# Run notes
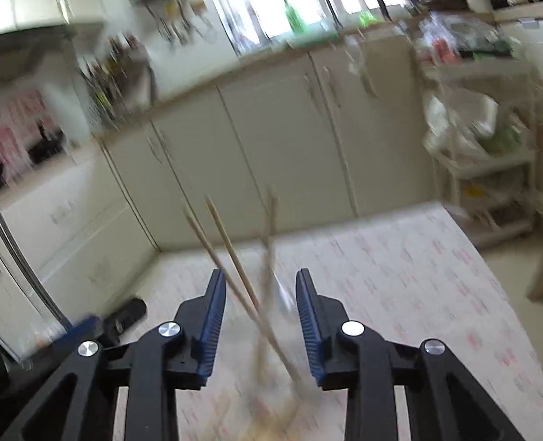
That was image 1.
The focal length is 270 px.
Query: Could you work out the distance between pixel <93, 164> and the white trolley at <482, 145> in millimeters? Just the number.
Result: 1612
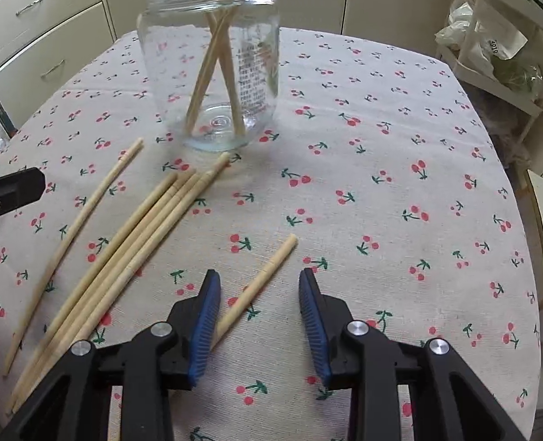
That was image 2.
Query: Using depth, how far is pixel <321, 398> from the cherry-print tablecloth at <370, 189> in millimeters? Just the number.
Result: 123
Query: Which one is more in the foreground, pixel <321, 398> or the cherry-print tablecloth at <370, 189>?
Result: pixel <321, 398>
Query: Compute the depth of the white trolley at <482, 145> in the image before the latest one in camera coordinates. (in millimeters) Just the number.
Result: 591
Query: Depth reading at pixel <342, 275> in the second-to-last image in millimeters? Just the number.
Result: 348
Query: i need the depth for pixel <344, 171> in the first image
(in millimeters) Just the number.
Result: 1006
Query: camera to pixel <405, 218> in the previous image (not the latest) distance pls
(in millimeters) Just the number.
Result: 393
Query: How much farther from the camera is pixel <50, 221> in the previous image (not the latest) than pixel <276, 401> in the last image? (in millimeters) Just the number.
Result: 803
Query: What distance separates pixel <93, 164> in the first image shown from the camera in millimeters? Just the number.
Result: 1151
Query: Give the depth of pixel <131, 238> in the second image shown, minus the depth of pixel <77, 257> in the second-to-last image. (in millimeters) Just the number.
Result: -869
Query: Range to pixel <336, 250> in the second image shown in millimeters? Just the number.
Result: 141
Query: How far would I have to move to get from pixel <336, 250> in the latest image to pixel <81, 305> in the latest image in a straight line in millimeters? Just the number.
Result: 141
